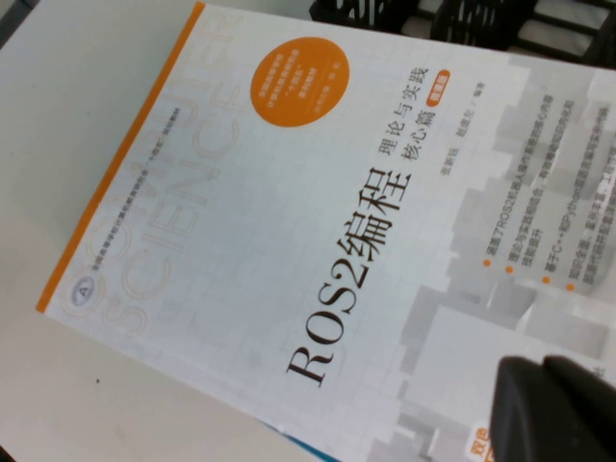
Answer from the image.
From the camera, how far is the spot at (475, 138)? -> It's about 25.4 cm away.
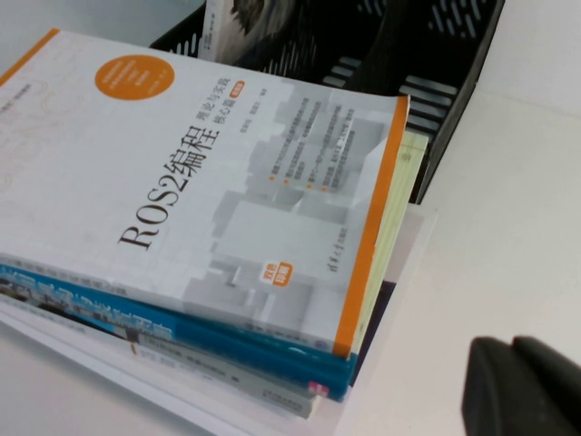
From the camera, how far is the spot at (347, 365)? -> It's about 25.9 cm away.
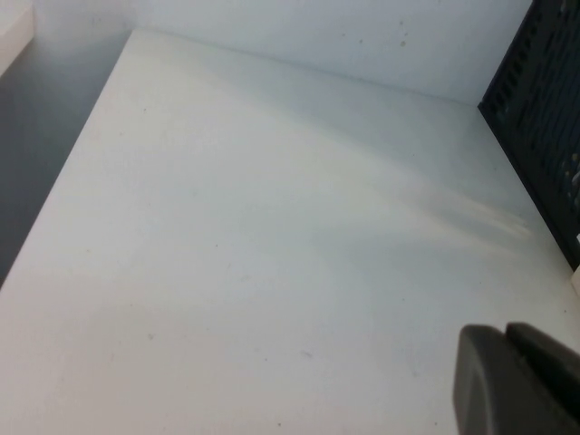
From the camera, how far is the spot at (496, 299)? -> It's about 36.6 cm away.
